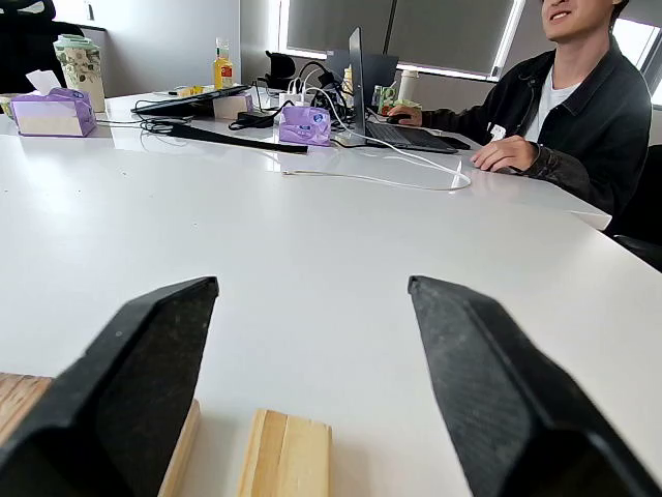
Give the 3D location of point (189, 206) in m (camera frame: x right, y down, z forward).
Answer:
(-0.149, -0.066, 0.348)

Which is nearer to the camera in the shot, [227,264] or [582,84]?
[227,264]

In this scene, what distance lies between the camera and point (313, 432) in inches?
5.14

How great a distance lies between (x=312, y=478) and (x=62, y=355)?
15.1 centimetres

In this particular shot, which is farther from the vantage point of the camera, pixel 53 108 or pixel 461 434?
pixel 53 108

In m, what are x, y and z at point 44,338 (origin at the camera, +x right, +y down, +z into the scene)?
(-0.159, 0.041, 0.178)

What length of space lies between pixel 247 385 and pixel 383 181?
1.390 ft

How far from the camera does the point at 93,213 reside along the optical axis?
0.307 meters

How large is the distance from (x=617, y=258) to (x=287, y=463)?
0.451m

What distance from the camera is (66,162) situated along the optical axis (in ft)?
1.369

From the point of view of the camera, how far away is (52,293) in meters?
0.208

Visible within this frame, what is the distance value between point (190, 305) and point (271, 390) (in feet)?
0.327

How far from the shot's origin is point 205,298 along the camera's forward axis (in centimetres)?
9.3

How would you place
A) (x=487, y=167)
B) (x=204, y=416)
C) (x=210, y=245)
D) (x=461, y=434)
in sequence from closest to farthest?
(x=461, y=434) < (x=204, y=416) < (x=210, y=245) < (x=487, y=167)

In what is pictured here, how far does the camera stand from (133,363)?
60mm

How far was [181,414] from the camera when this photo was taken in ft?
0.256

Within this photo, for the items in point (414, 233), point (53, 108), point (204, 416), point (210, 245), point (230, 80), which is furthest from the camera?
point (230, 80)

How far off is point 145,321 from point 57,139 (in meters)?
0.624

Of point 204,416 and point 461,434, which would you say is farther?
point 204,416

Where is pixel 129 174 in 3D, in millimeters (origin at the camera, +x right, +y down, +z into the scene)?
(-252, -119, 409)

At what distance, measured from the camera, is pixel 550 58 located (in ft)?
2.741

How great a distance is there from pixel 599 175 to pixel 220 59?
1.085m

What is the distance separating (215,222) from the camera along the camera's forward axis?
324 mm
